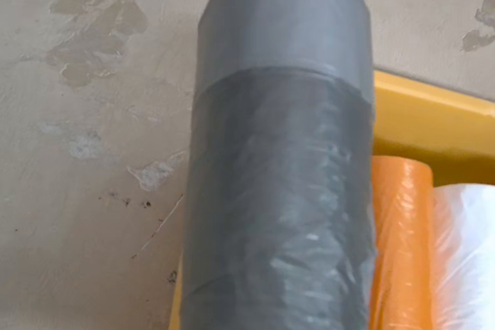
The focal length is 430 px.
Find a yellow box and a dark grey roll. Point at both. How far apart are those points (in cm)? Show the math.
Yellow box: pixel (475, 138), depth ≈ 22.2 cm
Dark grey roll: pixel (278, 246), depth ≈ 7.4 cm
Offset in the image plane ≈ 11.2 cm
Depth offset = 22.2 − 7.4 = 14.8 cm
Straight-line distance = √(offset in the image plane² + depth offset²) = √(11.2² + 14.8²) = 18.6 cm
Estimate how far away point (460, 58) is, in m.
0.31
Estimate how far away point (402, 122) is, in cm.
21.4
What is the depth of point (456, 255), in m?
0.18
